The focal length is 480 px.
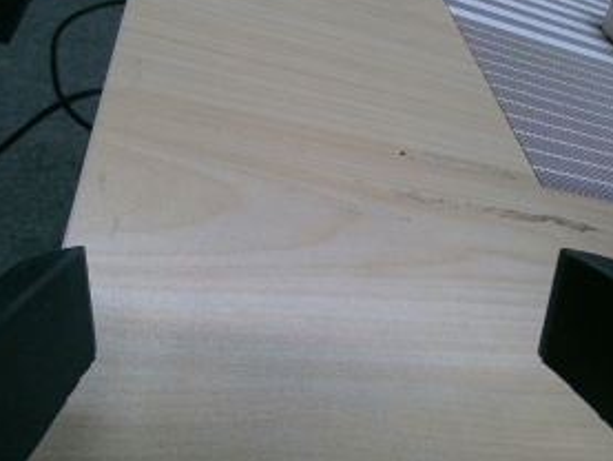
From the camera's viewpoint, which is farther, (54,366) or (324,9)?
(324,9)

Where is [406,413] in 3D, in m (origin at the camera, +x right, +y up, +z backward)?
(0.027, -0.050, -0.132)

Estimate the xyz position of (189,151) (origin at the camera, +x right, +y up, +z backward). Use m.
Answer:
(-0.041, 0.027, -0.164)

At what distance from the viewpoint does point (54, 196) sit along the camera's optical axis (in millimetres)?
968

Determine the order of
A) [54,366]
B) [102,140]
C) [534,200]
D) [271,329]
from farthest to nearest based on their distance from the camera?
[534,200] > [102,140] > [271,329] > [54,366]

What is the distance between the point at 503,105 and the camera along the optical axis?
10.31 inches

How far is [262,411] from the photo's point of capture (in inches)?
4.69

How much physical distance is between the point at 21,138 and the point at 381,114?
106.1cm

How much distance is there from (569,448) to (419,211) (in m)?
0.09

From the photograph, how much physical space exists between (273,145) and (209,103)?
3.0cm

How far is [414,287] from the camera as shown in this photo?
0.530ft

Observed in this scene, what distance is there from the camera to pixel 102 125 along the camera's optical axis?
15.8cm

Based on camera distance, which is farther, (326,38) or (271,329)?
(326,38)

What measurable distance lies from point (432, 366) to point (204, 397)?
0.223 ft

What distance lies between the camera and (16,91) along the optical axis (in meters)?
1.10

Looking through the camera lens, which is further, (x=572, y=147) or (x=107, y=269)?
(x=572, y=147)

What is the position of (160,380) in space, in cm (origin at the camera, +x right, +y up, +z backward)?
(-3.6, -3.7, -11.5)

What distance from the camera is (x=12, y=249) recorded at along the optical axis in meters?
0.87

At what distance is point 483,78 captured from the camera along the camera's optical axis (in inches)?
10.78

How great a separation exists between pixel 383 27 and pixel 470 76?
0.06 meters

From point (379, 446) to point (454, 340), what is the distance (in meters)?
0.05

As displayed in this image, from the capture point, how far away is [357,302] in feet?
0.49

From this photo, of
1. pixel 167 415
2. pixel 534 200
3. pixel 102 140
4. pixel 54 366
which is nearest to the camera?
pixel 54 366
